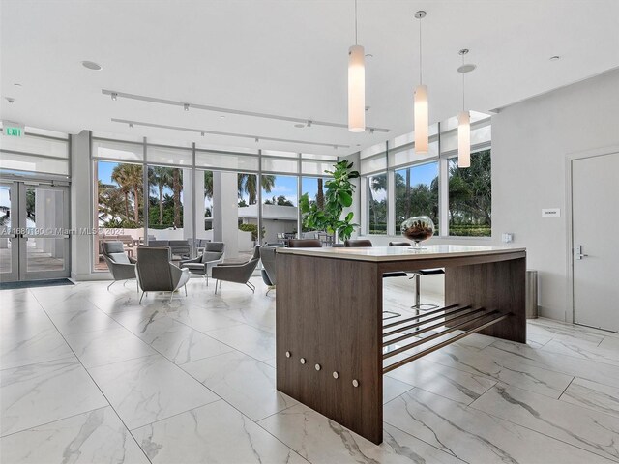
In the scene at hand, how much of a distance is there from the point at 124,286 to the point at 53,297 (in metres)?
1.28

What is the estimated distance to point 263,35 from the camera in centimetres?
333

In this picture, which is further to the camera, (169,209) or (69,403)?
(169,209)

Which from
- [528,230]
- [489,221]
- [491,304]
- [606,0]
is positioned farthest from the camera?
[489,221]

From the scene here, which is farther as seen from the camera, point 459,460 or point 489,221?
point 489,221

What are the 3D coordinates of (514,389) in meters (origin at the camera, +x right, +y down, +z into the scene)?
(1.46, 1.12, 2.46)

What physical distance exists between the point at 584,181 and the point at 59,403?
5521 mm

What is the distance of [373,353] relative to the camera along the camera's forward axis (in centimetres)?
184

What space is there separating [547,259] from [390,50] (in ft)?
10.9

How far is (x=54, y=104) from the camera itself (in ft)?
17.6

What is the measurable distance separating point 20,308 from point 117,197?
11.7 feet

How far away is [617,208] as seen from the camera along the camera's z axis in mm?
3820

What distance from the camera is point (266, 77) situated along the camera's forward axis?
428 cm

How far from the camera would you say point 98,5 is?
292cm

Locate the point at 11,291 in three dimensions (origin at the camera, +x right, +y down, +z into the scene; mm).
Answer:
(-5446, 1086, 6289)

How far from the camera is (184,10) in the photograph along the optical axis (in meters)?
2.96

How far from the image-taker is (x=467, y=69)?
3920 mm

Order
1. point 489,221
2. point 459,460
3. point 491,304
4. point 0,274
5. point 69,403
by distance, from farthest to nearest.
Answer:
point 0,274
point 489,221
point 491,304
point 69,403
point 459,460

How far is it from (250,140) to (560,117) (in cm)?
541

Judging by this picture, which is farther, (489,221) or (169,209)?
(169,209)

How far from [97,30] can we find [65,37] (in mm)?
420

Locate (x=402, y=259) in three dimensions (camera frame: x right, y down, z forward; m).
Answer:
(0.52, 0.15, 1.94)

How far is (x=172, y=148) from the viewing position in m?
8.18
